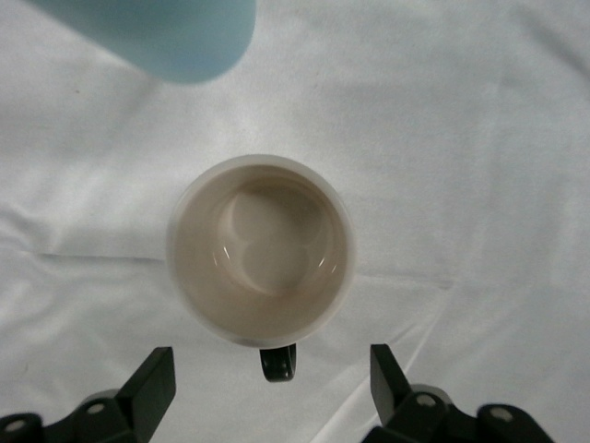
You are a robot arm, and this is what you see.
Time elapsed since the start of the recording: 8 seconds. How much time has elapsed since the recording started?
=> 8 seconds.
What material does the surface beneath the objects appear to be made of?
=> It appears to be made of a smooth, slightly shiny fabric.
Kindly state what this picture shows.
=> The picture shows an overhead view of an empty mug on a pale cloth, with black gripper fingers at the bottom and part of a light blue object at the top.
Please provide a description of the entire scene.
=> A mug with a pale interior and a dark handle stands upright on a wrinkled, whitish cloth, seen from above. Part of a light blue object with a rounded end enters the view at the top left. Two black gripper fingers are visible along the bottom edge.
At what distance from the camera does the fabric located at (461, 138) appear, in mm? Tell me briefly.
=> Somewhere near 248 millimeters.
